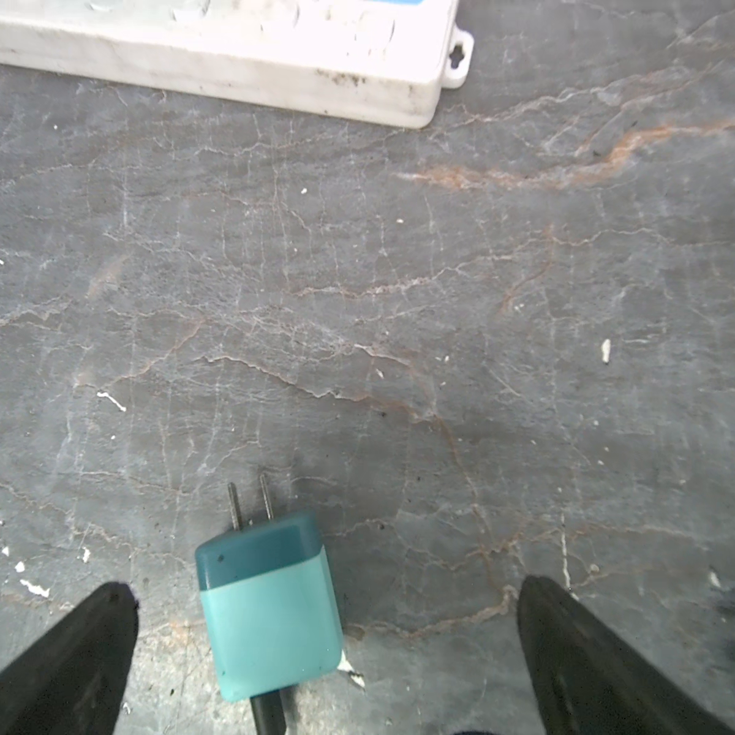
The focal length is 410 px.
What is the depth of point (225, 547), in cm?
13.7
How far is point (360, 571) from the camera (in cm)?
15.5
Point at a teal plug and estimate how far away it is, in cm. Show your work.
Location: (269, 626)
Opposite edges: (205, 618), (333, 591)
Size in pixels = sqrt((333 - 205)^2 + (618 - 591)^2) = 131 px
Physical size: about 4.2 cm
Depth = focal length * physical size / size in pixels = 410 * 4.2 / 131 = 13.1 cm
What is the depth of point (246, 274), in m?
0.19
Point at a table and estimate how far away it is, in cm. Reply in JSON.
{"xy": [386, 286], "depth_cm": 17.8}
